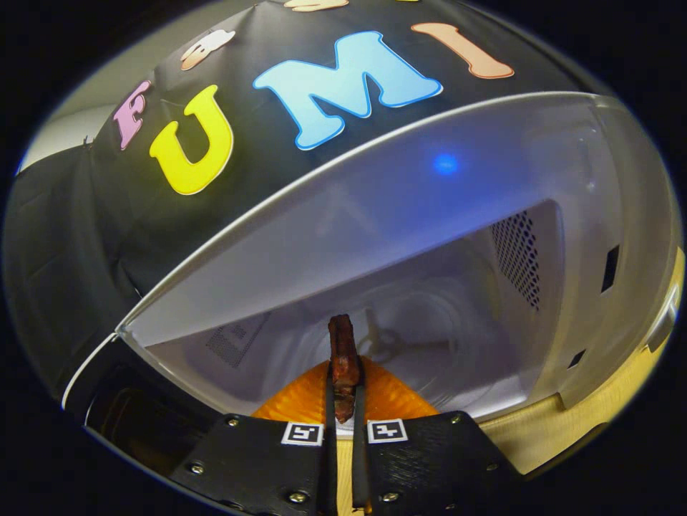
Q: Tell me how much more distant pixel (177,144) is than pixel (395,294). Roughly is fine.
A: approx. 16 cm
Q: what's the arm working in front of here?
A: an open microwave
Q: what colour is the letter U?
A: The letter U is yellow.
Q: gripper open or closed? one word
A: Closed
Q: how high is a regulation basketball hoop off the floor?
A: A regulation hoop rim is 10 feet, about 3.05 m, above the floor.
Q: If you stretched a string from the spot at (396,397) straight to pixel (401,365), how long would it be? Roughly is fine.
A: approx. 12 cm
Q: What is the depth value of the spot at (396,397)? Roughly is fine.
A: approx. 9 cm
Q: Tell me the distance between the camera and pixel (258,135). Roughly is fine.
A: approx. 43 cm
